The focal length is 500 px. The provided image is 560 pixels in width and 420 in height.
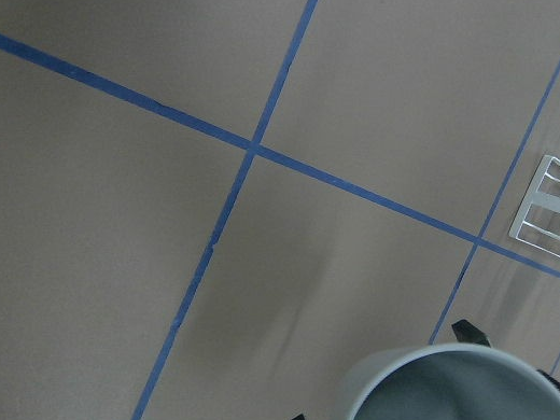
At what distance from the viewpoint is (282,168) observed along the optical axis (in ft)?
1.638

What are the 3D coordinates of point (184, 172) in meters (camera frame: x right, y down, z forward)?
(-0.085, -0.033, 0.449)

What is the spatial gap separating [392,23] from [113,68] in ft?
0.935

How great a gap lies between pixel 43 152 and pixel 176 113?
4.21 inches

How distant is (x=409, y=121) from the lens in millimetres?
563

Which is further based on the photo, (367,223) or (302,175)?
(367,223)

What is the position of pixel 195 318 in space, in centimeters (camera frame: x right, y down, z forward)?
(-8.3, 10.7, 50.3)

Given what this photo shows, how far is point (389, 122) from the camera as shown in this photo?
54.9cm

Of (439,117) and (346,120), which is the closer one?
(346,120)

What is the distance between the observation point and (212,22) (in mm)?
419

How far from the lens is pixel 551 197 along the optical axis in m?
0.695

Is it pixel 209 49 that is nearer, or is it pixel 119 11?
pixel 119 11

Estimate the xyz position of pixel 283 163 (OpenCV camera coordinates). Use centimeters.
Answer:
(0.4, -4.7, 49.8)

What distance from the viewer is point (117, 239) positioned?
43.8 centimetres

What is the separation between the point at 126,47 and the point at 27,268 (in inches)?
7.56

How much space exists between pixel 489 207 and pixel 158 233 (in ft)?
1.523

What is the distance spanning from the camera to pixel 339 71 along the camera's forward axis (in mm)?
496

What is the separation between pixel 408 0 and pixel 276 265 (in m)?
0.310

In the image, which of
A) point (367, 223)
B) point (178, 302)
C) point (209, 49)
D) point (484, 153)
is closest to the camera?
point (209, 49)

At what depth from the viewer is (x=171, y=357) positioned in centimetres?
50.3

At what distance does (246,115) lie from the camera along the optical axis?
461 millimetres

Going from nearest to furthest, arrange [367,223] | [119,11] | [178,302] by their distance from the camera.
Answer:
[119,11] → [178,302] → [367,223]

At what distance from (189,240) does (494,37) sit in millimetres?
434
